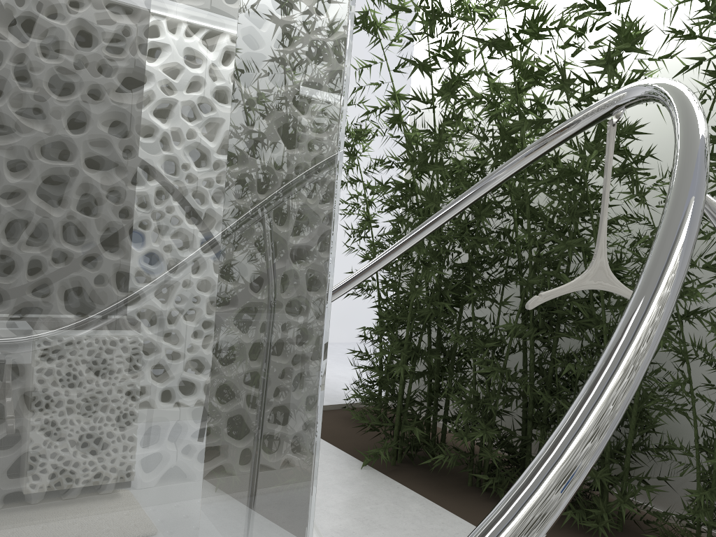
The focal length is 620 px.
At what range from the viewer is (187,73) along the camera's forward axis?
1416 millimetres

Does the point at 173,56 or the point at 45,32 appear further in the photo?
the point at 173,56

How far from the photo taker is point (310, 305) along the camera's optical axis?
1637 millimetres

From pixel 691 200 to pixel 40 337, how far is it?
1.26 metres

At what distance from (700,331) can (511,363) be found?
4.94ft

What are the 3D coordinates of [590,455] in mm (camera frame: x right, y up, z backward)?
(273, -219, -727)

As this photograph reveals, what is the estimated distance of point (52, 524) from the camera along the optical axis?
1316 mm

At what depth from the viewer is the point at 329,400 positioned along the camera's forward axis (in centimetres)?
604

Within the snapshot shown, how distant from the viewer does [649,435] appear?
3602mm

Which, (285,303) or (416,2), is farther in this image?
(416,2)

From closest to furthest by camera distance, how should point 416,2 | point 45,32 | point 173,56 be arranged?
1. point 45,32
2. point 173,56
3. point 416,2

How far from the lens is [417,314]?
464 cm

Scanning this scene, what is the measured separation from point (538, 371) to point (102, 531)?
10.9ft

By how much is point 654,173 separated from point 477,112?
5.85 feet

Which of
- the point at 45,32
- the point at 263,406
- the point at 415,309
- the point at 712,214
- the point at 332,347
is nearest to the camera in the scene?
the point at 712,214

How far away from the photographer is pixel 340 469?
13.5 ft

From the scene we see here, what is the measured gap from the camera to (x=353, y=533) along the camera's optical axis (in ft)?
10.5

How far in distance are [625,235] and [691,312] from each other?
2.13ft

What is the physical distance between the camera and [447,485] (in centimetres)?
412

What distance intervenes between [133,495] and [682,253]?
1.23 metres

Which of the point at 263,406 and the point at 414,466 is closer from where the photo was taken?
the point at 263,406

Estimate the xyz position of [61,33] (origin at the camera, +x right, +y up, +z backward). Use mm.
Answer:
(-606, 479, -1266)

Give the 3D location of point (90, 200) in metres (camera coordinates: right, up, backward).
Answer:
(-0.57, 0.14, -1.32)
